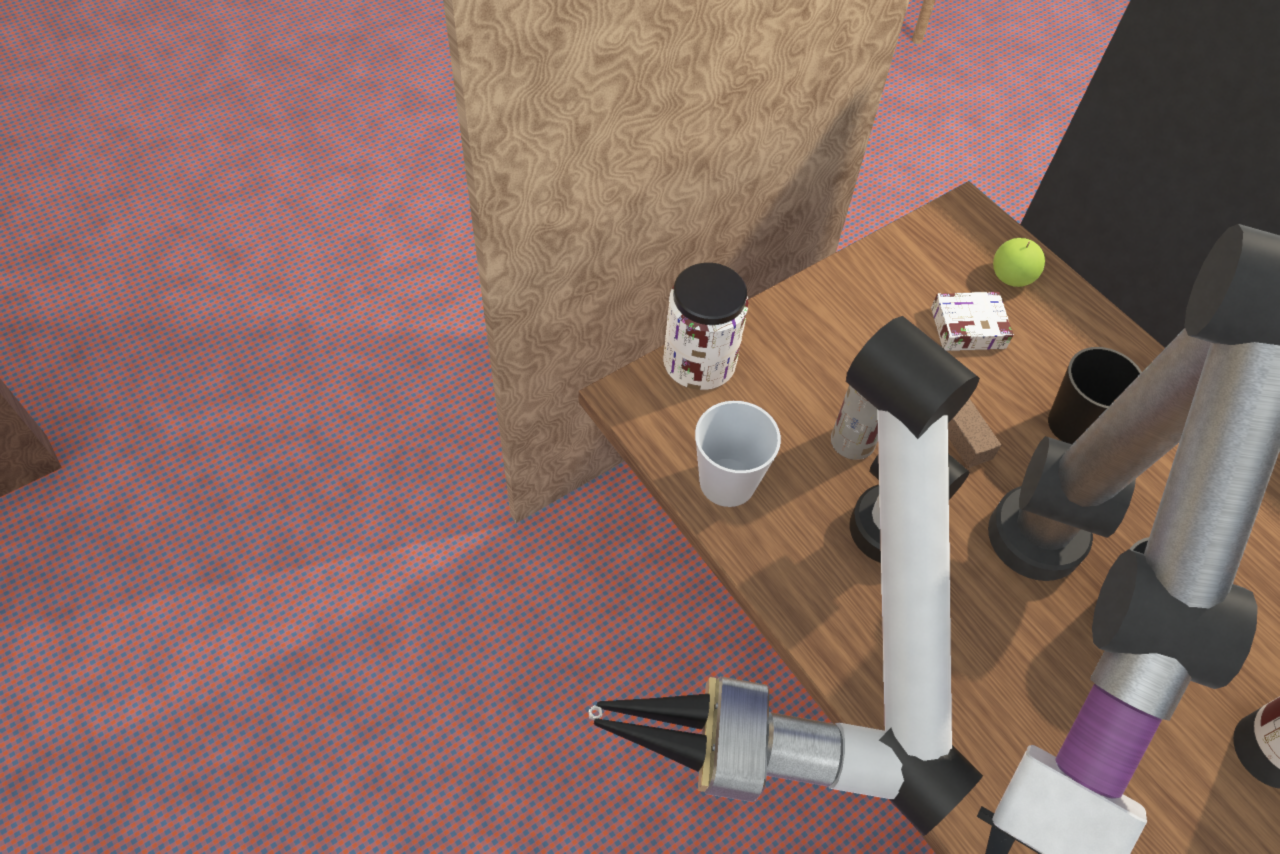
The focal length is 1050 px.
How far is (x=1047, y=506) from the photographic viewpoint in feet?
3.461

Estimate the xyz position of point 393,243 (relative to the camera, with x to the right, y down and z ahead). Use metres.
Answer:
(-0.526, -0.391, 2.237)

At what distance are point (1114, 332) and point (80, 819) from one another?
1638 mm

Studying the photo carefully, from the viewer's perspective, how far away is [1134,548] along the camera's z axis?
3.488 ft

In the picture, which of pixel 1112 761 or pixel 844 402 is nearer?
pixel 1112 761

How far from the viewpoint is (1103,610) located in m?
0.826

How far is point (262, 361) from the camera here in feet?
6.746

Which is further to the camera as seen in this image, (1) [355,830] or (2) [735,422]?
(1) [355,830]

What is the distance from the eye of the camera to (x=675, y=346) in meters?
1.216

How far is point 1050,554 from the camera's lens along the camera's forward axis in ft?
3.699

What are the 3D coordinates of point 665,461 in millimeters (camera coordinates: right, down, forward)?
(29, 40, 1211)

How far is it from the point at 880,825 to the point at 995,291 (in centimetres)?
84.2

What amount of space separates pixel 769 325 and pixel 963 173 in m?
1.327

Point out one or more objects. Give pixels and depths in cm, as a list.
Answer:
- box (972, 436): 120.9 cm

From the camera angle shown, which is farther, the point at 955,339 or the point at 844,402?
the point at 955,339

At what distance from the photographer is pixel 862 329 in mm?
1329

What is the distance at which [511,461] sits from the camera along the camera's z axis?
1710mm

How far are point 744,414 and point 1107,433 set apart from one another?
1.227 feet
